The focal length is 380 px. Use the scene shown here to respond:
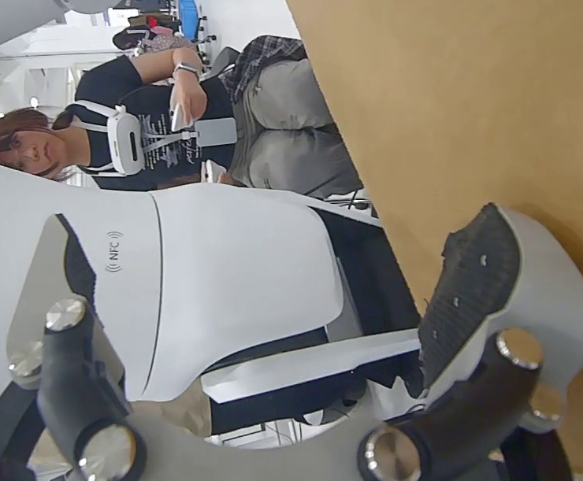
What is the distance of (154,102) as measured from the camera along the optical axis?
1028mm

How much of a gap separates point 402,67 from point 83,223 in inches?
11.51

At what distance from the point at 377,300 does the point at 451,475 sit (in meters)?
0.66

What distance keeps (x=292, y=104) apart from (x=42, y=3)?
0.59m

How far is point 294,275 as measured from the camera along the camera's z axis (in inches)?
15.33

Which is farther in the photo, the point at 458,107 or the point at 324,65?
the point at 324,65

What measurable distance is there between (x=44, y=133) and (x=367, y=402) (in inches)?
64.00

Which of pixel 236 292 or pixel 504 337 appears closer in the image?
pixel 504 337

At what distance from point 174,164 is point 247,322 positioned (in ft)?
2.90

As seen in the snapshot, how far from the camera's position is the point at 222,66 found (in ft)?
3.57

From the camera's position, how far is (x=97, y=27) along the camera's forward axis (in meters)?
4.64

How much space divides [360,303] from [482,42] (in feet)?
2.12

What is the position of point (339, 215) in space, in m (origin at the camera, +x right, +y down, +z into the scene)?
(0.068, -0.039, 0.591)

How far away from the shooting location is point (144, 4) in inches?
175.78

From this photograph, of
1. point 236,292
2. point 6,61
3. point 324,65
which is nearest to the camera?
point 324,65

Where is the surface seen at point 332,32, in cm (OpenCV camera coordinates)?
(2.0, -10.7, 18.5)

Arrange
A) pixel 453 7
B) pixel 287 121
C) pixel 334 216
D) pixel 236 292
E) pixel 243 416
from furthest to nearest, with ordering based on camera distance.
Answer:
pixel 243 416
pixel 287 121
pixel 334 216
pixel 236 292
pixel 453 7

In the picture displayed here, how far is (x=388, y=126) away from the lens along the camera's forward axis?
163 mm

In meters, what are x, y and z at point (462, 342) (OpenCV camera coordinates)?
(0.036, 0.022, 0.083)

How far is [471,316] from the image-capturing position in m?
0.09

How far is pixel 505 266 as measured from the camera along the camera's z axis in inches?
3.28

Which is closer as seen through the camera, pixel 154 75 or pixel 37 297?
pixel 37 297

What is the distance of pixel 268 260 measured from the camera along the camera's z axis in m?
0.38
